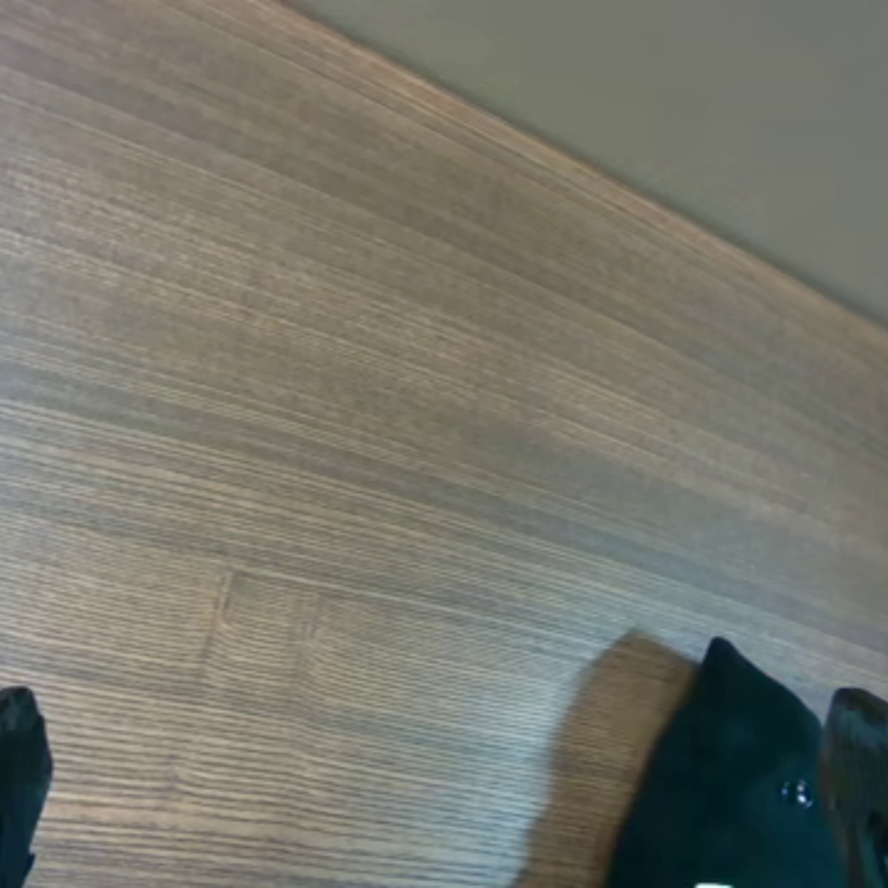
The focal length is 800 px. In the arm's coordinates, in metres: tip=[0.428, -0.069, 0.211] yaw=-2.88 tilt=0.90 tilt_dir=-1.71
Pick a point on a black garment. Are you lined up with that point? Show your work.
Black garment: pixel (726, 822)
Going straight down, the gripper lands at: (157, 730)
Gap right in the picture ≈ 0.259 m
Gap up in the picture ≈ -0.037 m
Picture right, in the arm's axes = (cos(yaw), sin(yaw)) = (cos(-2.88), sin(-2.88)) = (-0.966, -0.259)
Picture up, in the arm's axes = (-sin(yaw), cos(yaw)) = (0.259, -0.966)
Move = gap right * picture right + gap up * picture up = 0.259 * (-0.966, -0.259) + (-0.037) * (0.259, -0.966) = (-0.260, -0.031) m
Goal = tip + move = (0.428, -0.069) + (-0.260, -0.031) = (0.168, -0.100) m
Distance to move = sqrt((-0.260)^2 + (-0.031)^2) = 0.262 m
Lined up (within 0.02 m)? 0.262 >= 0.02, so no
